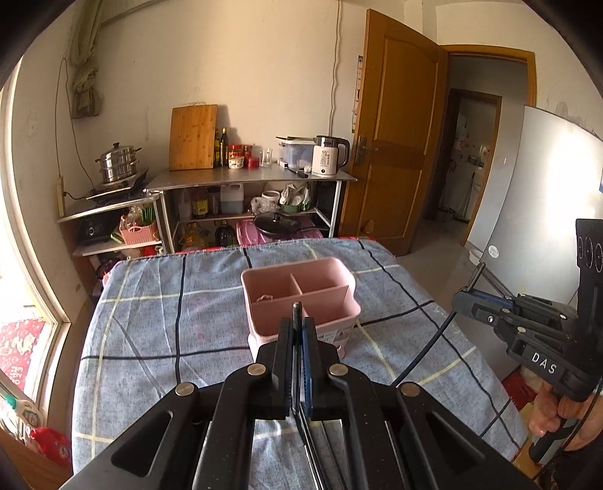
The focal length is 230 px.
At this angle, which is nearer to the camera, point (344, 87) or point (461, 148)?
point (344, 87)

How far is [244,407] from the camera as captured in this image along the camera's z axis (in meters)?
0.061

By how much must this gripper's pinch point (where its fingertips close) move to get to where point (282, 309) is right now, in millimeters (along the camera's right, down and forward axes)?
(-22, 25, 173)

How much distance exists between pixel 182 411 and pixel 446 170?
3659 mm

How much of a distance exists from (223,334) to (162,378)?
13.6 cm

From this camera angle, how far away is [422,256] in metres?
2.082

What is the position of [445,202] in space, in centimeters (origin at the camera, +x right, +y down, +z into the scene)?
(227.3, -95.7, 298.2)

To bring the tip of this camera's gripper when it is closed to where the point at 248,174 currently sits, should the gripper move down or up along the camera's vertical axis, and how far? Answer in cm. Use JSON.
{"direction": "up", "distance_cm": 54.1}

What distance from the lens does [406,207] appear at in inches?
67.44

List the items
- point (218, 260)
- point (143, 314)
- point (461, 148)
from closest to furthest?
point (143, 314), point (218, 260), point (461, 148)

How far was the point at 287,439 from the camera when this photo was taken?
0.243 m

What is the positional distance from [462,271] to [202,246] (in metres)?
2.405

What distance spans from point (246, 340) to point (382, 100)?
1526 millimetres

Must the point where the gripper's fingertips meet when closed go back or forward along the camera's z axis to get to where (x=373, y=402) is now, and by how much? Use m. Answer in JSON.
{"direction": "back", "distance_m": 0.069}

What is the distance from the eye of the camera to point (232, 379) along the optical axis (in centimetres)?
7.2

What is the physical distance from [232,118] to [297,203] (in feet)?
2.522

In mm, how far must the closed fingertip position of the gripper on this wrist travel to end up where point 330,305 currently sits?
213

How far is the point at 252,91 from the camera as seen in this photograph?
3.955 feet

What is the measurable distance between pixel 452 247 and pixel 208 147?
2.721 metres

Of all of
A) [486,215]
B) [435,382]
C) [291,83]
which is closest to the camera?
[435,382]

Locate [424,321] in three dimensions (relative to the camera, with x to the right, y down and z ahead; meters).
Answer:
(0.267, 0.123, 0.432)

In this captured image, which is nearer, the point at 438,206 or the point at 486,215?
the point at 486,215

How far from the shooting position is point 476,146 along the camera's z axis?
100.76 inches

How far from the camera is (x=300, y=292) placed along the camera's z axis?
31.5 cm

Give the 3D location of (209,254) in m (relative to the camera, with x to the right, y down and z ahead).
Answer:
(-0.228, -0.023, 0.564)

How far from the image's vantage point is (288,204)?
1.595 metres

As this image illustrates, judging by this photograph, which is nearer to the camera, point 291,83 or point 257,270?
point 257,270
